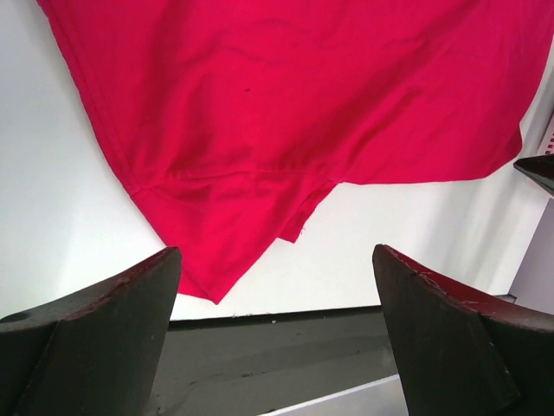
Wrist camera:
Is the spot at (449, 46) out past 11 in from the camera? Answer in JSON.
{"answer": true}

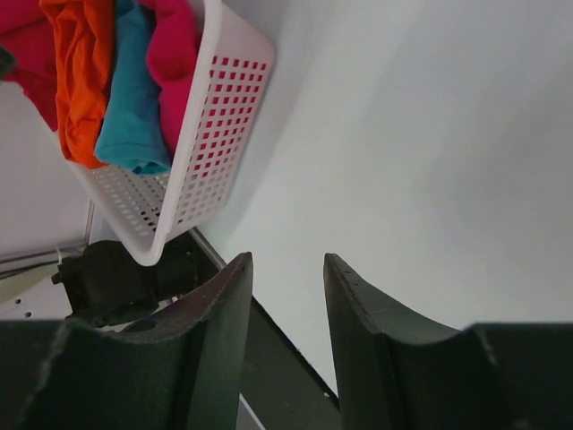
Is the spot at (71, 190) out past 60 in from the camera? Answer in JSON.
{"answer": false}

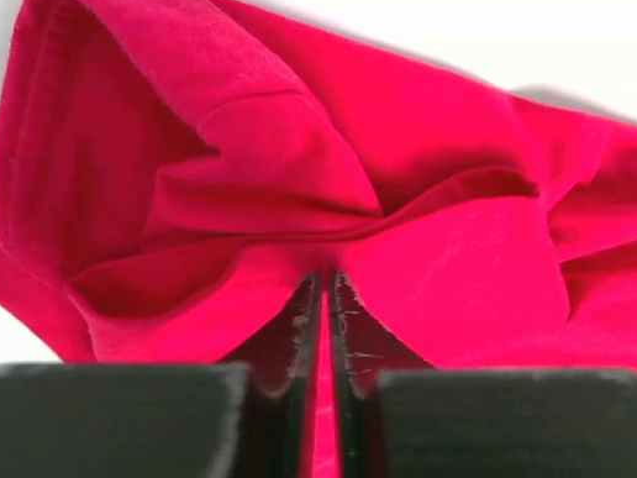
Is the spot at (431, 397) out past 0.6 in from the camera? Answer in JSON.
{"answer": true}

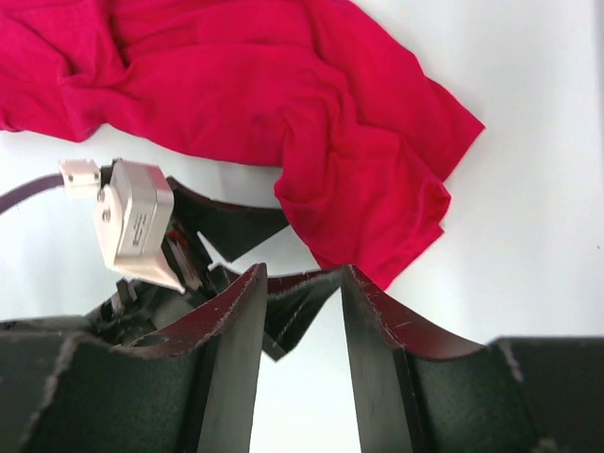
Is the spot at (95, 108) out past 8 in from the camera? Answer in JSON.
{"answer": true}

